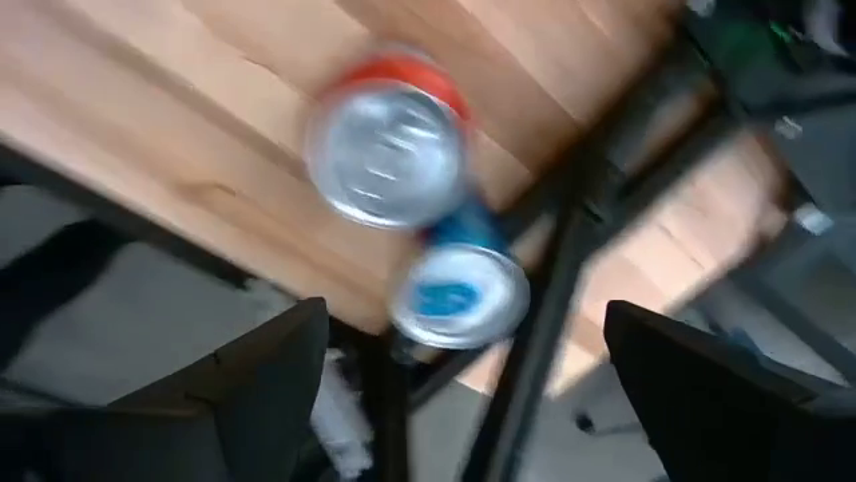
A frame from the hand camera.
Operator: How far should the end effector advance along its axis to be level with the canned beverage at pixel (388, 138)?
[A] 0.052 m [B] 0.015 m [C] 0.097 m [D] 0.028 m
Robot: A
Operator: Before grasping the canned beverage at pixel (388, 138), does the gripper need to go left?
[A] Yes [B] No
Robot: A
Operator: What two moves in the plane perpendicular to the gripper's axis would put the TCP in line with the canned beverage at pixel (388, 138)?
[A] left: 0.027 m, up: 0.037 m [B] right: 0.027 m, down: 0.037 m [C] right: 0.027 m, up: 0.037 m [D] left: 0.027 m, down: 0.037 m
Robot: A
